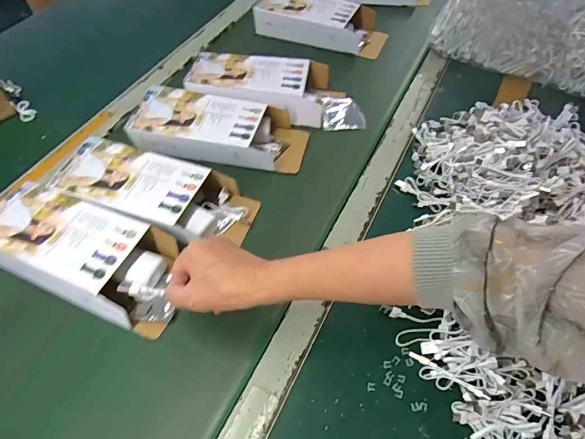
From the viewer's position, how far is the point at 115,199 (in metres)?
0.50

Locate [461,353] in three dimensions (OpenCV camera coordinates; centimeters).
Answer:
(17.7, 14.1, 39.5)

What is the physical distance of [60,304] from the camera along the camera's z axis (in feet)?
1.51

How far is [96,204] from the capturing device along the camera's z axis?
49.5cm

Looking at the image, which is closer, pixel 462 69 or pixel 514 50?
pixel 514 50

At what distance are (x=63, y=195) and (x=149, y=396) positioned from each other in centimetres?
27.0

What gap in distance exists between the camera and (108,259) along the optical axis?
1.474ft

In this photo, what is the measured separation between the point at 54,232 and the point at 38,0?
2.08 m

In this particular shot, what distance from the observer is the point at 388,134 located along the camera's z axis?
2.041 feet

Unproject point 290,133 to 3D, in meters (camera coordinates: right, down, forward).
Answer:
(-0.003, -0.139, 0.630)

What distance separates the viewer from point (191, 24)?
1142 millimetres

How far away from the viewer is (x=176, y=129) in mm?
570

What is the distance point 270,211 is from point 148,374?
314 millimetres

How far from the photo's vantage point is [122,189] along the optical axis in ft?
1.66

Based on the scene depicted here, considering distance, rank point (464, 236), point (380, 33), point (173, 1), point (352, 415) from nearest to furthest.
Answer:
point (464, 236)
point (352, 415)
point (380, 33)
point (173, 1)

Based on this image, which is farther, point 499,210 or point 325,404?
point 499,210

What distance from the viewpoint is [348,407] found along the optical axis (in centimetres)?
38.6

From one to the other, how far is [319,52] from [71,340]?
65.8cm

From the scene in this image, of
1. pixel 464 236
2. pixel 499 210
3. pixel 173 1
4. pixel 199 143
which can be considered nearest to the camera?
pixel 464 236

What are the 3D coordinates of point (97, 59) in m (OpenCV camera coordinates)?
(-0.555, -0.456, 1.152)

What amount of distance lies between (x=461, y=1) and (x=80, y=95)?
1.00 meters

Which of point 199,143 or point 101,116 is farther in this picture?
point 101,116

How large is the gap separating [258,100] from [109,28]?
0.81m
